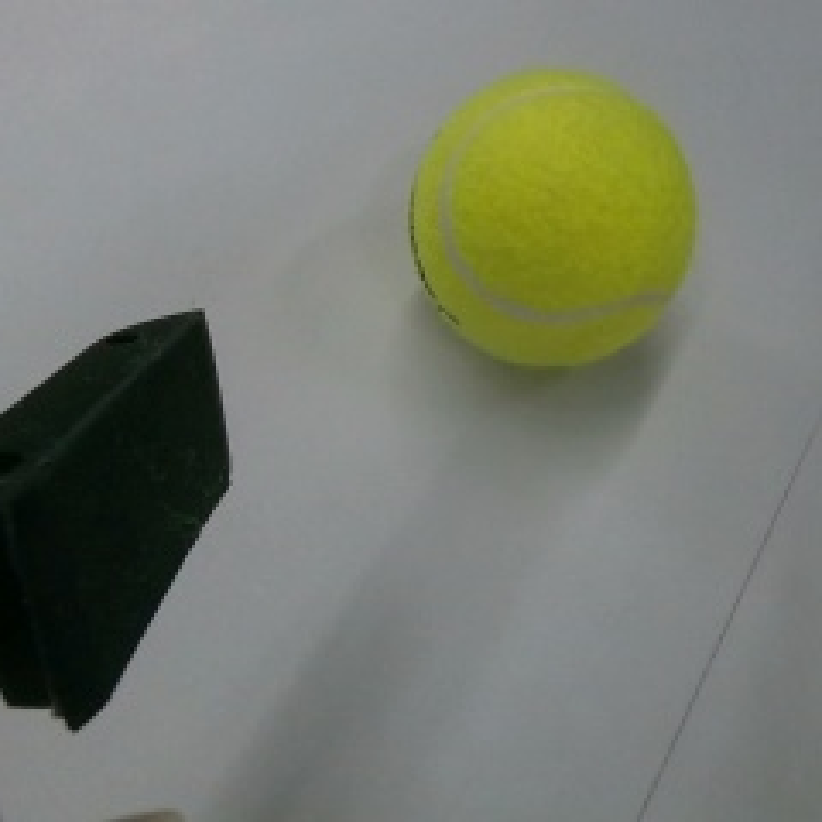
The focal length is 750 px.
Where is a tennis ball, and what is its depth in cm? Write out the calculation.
Position in the image: (553, 179)
Edge pixels: (553, 70), (553, 364)
Apparent size = 364 - 70 = 294 px
Real size ~ 6.2 cm
Depth = focal length * real size / apparent size = 750 * 6.2 / 294 = 15.8 cm
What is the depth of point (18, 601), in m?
0.063
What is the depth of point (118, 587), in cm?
7.3
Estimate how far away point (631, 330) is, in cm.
16.6
